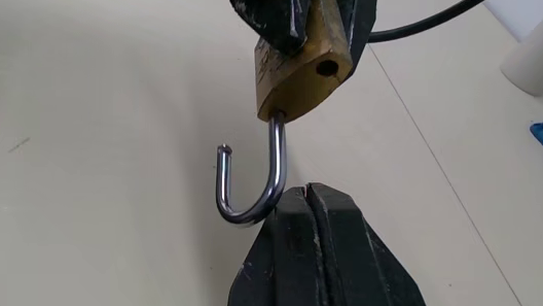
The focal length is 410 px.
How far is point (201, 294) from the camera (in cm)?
21.8
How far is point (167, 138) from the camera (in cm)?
27.8
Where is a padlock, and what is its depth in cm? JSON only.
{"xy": [296, 75], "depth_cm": 8.5}
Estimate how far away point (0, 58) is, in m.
0.268
